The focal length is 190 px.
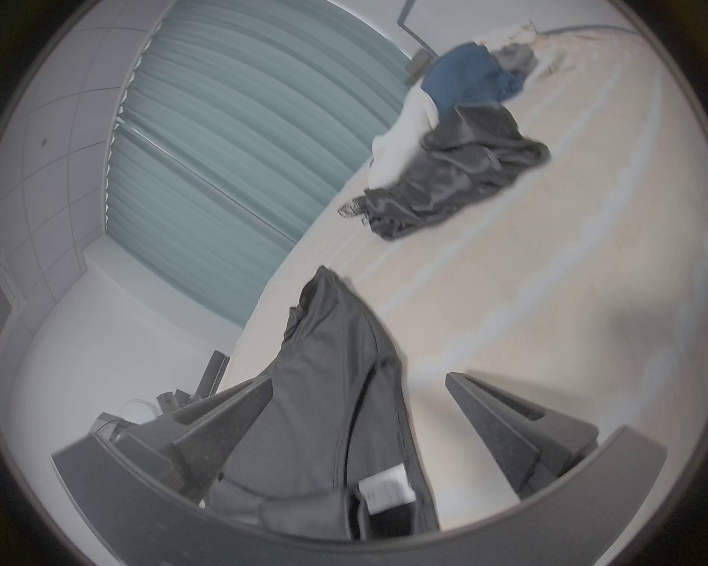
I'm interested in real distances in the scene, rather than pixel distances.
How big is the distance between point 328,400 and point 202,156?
72.98 inches

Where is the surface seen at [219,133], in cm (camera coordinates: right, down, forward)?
(-99.5, -109.6, 100.1)

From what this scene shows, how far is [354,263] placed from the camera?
30.4cm

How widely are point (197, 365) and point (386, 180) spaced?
271.9 centimetres

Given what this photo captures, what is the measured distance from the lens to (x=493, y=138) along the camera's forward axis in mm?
122

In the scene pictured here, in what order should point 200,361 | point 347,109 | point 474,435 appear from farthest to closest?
1. point 200,361
2. point 347,109
3. point 474,435

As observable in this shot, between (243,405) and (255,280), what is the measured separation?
2066 mm

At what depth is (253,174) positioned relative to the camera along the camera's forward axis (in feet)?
4.037

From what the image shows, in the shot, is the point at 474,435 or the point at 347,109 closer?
the point at 474,435

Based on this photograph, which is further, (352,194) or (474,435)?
(352,194)

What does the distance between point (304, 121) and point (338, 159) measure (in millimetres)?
363

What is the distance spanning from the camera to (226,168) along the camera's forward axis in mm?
1175

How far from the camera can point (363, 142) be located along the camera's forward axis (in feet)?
3.854

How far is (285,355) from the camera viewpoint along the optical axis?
0.927 feet

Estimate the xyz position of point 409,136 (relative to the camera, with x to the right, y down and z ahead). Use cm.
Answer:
(7.1, -18.7, 20.4)

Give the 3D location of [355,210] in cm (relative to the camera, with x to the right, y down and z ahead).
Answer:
(0.2, -10.9, 27.8)

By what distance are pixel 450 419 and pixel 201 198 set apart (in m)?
1.996

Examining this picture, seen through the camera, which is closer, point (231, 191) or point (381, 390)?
point (381, 390)

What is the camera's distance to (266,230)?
1.537 metres

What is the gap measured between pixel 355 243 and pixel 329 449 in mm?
309

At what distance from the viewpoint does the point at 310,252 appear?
2.207ft

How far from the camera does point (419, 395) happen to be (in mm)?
109

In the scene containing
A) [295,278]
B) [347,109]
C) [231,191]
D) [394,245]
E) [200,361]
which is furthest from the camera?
[200,361]
